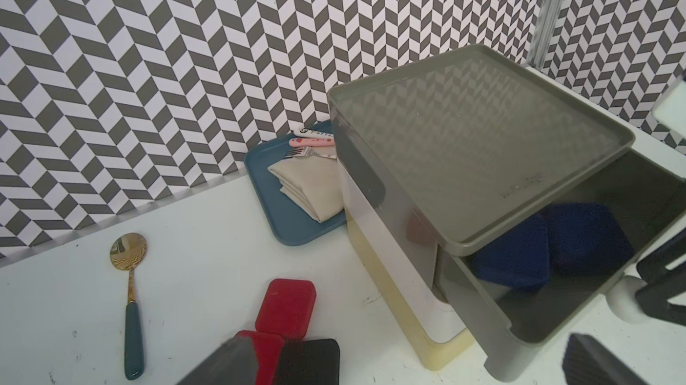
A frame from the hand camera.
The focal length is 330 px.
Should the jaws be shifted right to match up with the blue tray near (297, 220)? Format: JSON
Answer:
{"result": false}
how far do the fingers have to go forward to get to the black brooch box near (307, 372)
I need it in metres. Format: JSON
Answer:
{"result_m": 0.140}
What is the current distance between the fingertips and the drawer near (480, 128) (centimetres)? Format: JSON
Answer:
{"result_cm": 22.1}
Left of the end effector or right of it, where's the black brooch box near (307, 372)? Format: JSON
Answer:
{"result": "left"}
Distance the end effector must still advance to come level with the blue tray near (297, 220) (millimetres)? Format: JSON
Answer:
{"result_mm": 319}
